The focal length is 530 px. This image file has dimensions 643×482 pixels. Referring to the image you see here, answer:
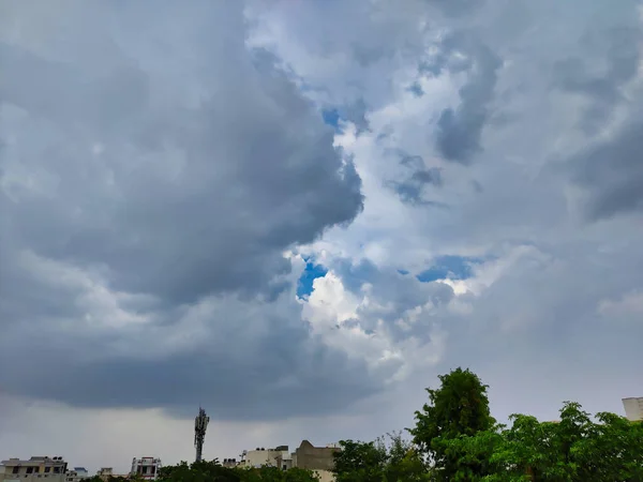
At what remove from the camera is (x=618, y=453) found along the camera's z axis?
29953 mm

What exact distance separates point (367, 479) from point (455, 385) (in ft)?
36.0

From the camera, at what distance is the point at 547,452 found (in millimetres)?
31391

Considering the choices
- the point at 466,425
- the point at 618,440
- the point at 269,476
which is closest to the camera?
the point at 618,440

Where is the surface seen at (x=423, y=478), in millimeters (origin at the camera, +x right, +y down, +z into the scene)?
(7653, 17751, 39406)

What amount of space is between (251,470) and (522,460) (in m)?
37.3

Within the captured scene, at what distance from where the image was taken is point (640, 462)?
29.8 meters

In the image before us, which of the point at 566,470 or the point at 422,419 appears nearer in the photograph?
the point at 566,470

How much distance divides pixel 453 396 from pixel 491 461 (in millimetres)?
12028

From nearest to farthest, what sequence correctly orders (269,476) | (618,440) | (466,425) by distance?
1. (618,440)
2. (466,425)
3. (269,476)

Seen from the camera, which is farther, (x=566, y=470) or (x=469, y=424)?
(x=469, y=424)

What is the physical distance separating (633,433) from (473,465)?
1326 cm

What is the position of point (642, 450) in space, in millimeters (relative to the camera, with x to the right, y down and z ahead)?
(18082, 11803, 29688)

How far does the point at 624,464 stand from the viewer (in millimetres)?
29359

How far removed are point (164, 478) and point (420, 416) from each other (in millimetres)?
23146

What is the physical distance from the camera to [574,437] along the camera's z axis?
102ft

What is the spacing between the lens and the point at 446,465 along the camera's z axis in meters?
42.4

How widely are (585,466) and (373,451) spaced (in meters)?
40.7

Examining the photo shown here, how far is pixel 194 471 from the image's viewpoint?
1602 inches

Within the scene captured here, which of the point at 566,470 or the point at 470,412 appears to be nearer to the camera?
the point at 566,470

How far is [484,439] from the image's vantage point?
115ft

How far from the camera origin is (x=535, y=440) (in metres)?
32.1

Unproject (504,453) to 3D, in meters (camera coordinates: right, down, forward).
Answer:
(10.97, 12.77, 31.64)
